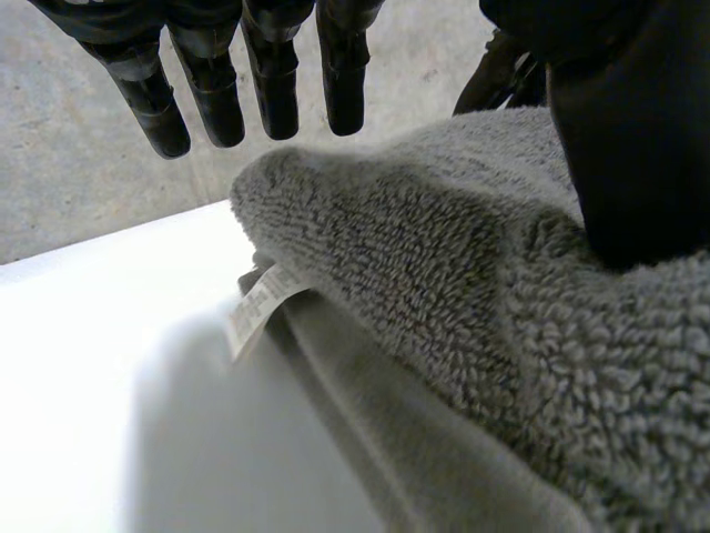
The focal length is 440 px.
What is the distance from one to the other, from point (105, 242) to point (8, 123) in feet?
0.54

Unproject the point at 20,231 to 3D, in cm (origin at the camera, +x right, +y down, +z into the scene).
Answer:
(-39.7, -4.6, 51.0)

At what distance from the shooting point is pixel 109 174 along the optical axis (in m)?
0.54

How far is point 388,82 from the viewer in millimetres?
704

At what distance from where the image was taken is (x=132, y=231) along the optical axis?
540 mm

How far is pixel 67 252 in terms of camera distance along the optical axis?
0.50 metres

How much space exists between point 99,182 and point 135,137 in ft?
0.24

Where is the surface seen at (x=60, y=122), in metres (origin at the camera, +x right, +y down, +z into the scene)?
(-0.347, -0.173, 0.506)

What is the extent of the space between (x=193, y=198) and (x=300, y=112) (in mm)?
200

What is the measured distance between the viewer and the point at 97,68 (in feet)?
1.68

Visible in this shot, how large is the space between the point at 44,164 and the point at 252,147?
0.25 meters

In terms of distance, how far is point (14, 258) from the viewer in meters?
0.51

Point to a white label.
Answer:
(261, 305)

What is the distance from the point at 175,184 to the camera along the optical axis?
1.910 ft

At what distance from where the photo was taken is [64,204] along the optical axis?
1.724 ft
